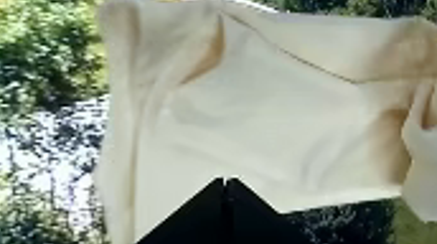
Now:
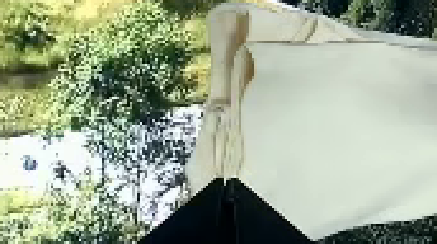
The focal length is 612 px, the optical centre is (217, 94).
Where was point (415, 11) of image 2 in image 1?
out of view
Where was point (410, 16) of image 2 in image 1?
out of view
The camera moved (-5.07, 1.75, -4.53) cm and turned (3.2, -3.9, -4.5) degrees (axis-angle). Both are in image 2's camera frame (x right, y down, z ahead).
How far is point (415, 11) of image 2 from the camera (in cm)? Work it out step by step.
Same point in image 1: out of view, so can't triangulate
Depth ~ 57.2 cm
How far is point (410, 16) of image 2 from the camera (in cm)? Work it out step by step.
Same point in image 1: out of view, so can't triangulate
Depth ~ 57.1 cm
